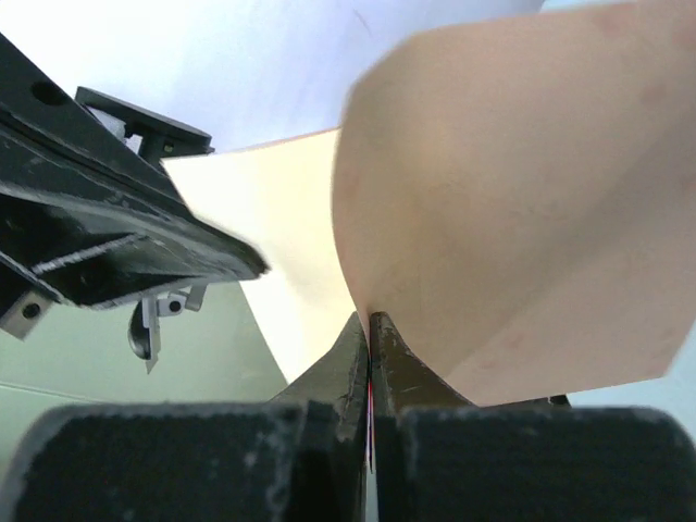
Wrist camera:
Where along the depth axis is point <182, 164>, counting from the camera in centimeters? 13.4 centimeters
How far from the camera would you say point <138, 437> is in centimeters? 3.4 centimeters
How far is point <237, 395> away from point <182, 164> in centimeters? 170.6 centimeters
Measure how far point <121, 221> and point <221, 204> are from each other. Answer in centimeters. 3.0 centimeters
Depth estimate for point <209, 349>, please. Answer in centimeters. 160.7 centimeters
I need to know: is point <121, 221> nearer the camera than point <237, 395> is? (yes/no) yes
